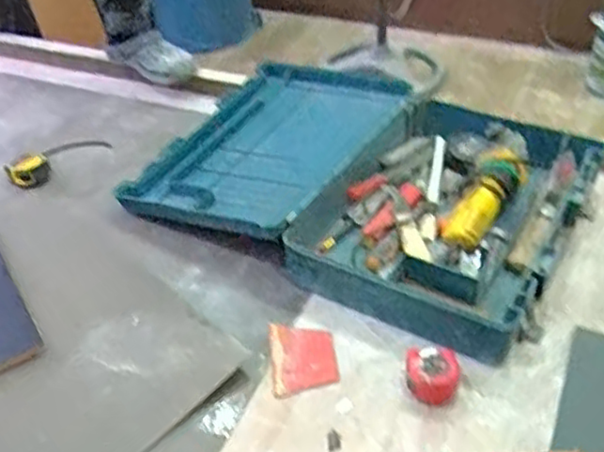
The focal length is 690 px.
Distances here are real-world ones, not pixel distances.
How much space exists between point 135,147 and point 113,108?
20.0 centimetres

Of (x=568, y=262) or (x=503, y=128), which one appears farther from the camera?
(x=503, y=128)

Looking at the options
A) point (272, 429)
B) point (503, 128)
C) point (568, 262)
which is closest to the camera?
point (272, 429)

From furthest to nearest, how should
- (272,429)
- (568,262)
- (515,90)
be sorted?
(515,90) → (568,262) → (272,429)

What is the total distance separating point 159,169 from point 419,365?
1.961ft

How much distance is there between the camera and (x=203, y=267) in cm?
104.9

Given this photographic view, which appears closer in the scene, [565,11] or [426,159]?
[426,159]

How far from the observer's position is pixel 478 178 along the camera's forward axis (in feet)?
3.658

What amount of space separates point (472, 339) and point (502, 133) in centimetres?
43.1

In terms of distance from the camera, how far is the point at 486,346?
35.63 inches

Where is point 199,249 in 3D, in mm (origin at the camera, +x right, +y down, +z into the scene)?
(-165, 38, 1108)

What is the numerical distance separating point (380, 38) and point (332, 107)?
3.788ft

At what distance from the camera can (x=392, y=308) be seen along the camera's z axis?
0.959 metres

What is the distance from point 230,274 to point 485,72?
1.564 m

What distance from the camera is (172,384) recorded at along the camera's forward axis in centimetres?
88.1

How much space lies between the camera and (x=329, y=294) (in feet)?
3.339

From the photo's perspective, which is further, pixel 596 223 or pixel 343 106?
pixel 343 106

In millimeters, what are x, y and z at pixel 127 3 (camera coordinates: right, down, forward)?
(-393, -502, 1544)

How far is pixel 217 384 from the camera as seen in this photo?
0.877 m

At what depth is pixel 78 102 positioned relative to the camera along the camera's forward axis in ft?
4.808

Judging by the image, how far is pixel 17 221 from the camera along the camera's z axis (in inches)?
46.91

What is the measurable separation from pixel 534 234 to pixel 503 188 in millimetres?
92

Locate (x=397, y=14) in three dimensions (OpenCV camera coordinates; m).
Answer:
(0.337, -0.746, 2.458)
